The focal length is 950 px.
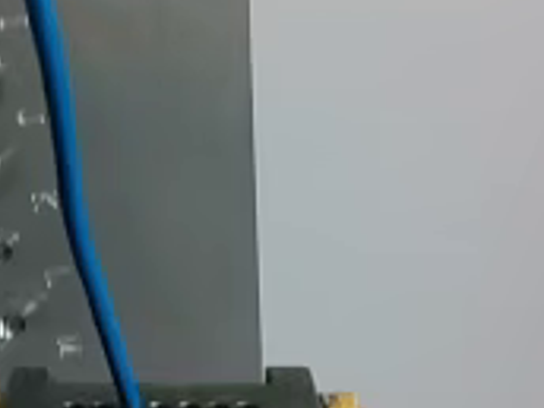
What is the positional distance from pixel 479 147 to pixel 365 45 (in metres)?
0.21

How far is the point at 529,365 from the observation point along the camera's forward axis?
1.28 m

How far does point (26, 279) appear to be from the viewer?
0.702ft

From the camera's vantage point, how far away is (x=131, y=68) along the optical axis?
203 mm

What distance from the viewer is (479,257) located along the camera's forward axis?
116.2 centimetres

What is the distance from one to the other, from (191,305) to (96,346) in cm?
2.6

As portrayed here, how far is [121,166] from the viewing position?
0.21 meters

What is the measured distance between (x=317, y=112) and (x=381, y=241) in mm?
205

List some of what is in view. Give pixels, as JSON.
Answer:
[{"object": "blue cable", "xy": [80, 204]}]

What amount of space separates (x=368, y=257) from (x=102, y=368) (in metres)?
0.88

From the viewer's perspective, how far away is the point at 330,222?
1.05 metres

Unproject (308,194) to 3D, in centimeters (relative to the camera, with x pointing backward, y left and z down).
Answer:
(-101.8, -3.8, -1.0)

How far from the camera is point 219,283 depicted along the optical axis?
234mm

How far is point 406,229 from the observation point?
1.10 metres

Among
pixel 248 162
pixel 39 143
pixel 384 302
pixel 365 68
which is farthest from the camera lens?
pixel 384 302

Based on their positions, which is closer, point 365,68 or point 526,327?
point 365,68

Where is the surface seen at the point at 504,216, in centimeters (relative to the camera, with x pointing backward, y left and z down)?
(-114.2, -26.3, 1.7)

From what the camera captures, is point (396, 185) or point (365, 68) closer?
point (365, 68)
